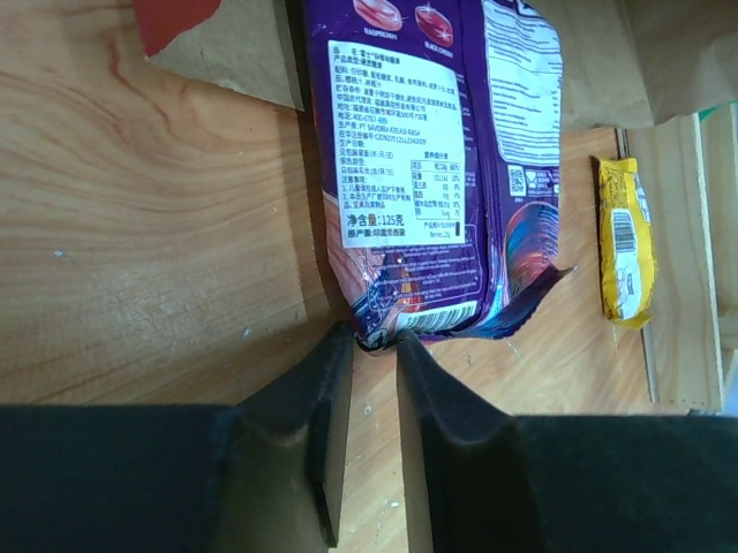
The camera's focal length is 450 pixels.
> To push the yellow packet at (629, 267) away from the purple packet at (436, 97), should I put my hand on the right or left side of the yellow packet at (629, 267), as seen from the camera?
left
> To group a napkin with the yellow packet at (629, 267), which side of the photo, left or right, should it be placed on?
right
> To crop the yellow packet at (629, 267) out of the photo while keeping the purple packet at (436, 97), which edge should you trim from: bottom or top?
bottom
